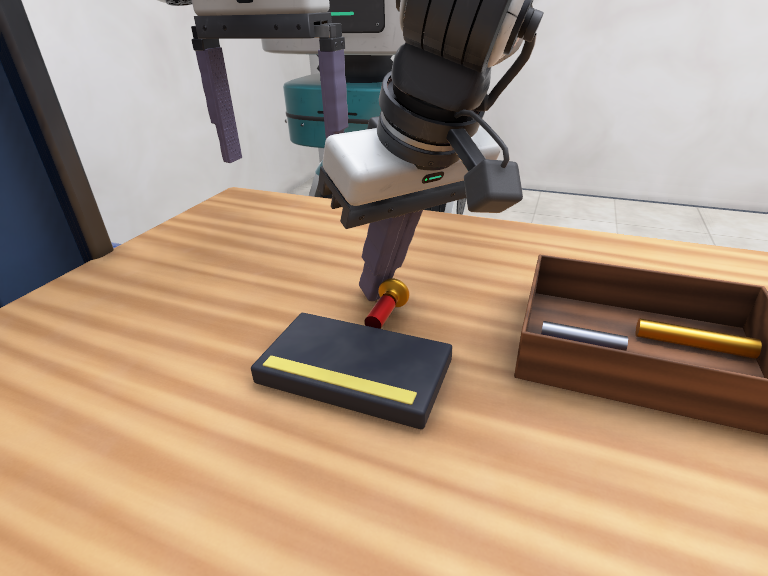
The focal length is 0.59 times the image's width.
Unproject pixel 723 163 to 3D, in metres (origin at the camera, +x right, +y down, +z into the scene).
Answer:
(1.715, -0.629, 2.345)

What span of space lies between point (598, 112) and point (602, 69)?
0.206 m

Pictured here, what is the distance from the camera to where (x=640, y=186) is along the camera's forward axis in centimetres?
253.6

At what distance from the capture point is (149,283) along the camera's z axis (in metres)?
0.501

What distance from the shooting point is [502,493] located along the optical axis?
10.96 inches

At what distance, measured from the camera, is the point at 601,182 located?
2.598 m

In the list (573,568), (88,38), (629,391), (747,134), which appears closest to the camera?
(573,568)

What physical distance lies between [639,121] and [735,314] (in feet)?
7.858

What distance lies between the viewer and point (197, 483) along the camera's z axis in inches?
11.40

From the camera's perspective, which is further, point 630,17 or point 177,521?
point 630,17

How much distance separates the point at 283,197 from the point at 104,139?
1.305m

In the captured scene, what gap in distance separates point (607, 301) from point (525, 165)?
96.71 inches

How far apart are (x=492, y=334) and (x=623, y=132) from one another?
2489mm

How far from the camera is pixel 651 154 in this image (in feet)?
8.008

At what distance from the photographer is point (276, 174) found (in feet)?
8.715

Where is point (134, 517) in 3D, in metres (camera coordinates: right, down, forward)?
(-0.146, 0.134, 0.271)

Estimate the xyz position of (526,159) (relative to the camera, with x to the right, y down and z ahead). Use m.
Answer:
(0.823, -0.742, 2.683)

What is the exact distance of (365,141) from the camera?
1.030 feet

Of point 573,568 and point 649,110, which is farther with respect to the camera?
point 649,110

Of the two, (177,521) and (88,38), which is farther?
(88,38)

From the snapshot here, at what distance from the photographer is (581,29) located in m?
2.282

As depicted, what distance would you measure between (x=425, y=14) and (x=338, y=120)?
23.8 centimetres

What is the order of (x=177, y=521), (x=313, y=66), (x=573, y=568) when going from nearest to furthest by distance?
(x=573, y=568) → (x=177, y=521) → (x=313, y=66)
